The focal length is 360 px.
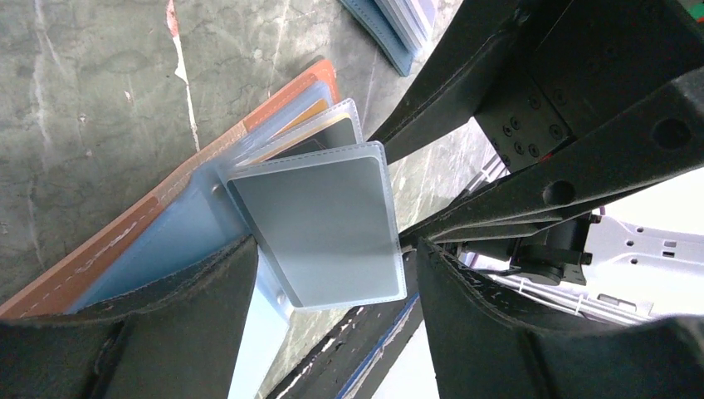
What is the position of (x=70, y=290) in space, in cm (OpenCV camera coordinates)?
(-8.0, 2.5, 10.1)

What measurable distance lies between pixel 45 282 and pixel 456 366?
112mm

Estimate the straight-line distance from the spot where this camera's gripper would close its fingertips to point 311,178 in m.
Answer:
0.032

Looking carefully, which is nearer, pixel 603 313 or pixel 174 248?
pixel 174 248

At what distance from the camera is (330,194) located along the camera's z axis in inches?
5.40

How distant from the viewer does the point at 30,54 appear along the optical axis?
0.274 feet

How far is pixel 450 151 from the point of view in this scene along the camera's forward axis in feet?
1.236

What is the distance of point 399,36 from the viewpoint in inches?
8.45

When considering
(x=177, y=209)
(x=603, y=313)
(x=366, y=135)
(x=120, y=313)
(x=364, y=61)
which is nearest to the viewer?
(x=120, y=313)

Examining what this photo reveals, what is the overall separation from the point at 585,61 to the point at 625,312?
0.768 metres

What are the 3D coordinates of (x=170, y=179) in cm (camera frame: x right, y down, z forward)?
(-6.1, -0.8, 12.0)

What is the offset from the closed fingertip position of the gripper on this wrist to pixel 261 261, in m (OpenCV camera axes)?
(-0.036, 0.010, 0.017)

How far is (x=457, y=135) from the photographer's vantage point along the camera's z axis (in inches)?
15.08

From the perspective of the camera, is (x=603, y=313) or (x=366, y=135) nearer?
(x=366, y=135)

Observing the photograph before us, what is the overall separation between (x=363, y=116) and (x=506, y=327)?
0.168m

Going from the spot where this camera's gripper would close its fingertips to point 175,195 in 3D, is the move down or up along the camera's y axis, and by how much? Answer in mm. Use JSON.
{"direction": "up", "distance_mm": 20}

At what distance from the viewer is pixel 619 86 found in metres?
0.110

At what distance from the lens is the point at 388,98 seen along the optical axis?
0.773 feet

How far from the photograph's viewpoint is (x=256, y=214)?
0.142m

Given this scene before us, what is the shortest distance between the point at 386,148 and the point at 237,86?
0.215 ft

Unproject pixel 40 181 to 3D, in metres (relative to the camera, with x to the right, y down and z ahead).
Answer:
(-0.079, -0.005, 0.090)

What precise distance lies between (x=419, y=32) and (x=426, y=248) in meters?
0.151

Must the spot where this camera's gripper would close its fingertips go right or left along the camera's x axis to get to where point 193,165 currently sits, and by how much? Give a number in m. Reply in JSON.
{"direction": "left", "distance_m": 0.050}

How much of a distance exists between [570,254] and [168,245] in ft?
1.292

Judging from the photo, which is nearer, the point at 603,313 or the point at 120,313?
the point at 120,313

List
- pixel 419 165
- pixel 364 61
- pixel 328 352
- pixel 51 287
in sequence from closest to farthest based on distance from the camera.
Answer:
pixel 51 287 → pixel 364 61 → pixel 328 352 → pixel 419 165

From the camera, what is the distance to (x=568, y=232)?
390 millimetres
